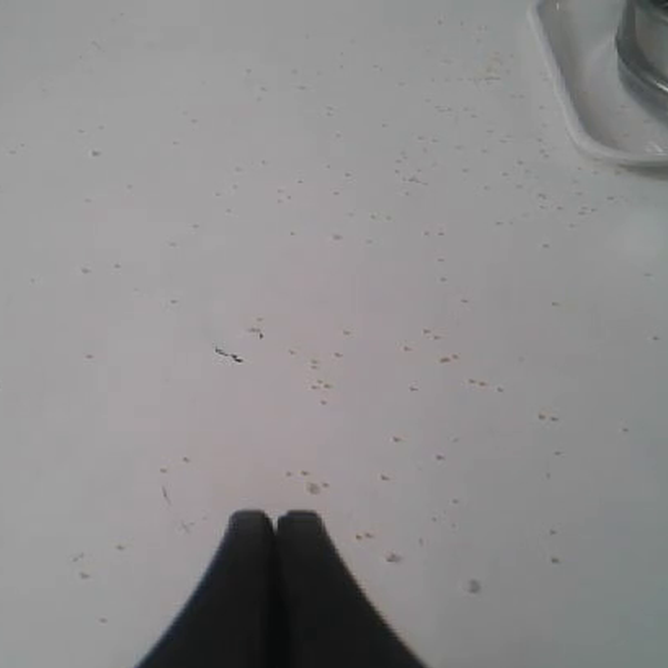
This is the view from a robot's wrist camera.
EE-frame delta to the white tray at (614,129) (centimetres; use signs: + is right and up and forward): 17.7, 3.5, 32.4
